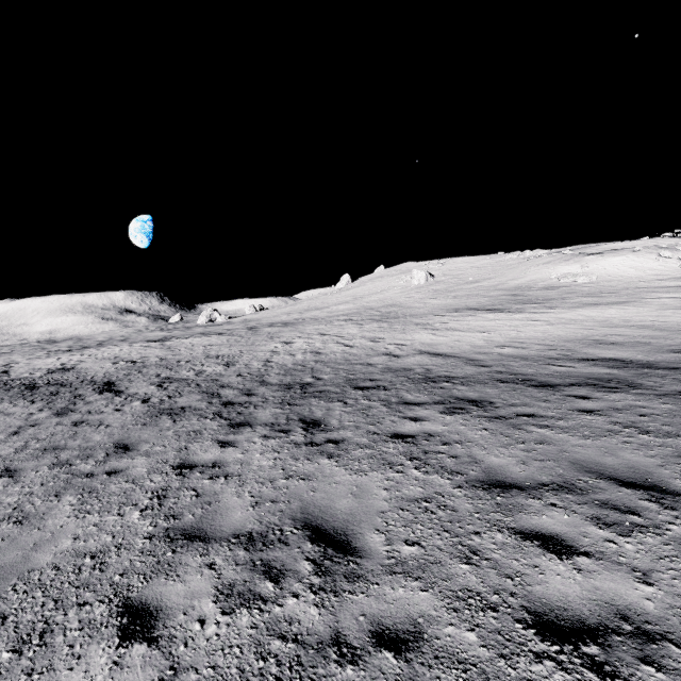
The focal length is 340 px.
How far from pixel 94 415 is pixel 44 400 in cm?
482

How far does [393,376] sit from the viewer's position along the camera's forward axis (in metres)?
12.0

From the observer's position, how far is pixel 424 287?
4825 cm

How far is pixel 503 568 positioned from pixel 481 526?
638mm

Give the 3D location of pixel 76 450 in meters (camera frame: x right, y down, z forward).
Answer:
(-5.85, 2.43, 7.53)

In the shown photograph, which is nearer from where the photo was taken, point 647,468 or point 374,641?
point 374,641

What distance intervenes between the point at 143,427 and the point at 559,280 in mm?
36748

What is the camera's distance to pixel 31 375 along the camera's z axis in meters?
20.7

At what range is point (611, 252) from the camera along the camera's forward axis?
3481 cm

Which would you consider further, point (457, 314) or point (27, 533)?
point (457, 314)

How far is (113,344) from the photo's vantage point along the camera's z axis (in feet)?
129

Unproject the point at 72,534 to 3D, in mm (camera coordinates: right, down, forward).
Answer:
(-3524, 2557, 4484)

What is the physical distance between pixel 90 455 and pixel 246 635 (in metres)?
6.16

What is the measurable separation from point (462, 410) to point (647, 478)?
11.8 ft

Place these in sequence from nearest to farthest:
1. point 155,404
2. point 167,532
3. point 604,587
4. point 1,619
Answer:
point 604,587 → point 1,619 → point 167,532 → point 155,404

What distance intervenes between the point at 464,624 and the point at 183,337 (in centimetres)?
3828

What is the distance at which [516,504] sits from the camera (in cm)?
430

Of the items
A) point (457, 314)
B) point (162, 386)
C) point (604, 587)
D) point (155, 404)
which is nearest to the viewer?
point (604, 587)

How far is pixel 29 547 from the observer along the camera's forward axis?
4.30 metres

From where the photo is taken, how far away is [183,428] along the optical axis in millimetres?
8414

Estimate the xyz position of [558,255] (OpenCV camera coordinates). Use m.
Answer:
(25.54, -9.93, 39.97)

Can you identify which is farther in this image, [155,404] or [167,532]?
[155,404]

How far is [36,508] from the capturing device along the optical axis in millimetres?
5234
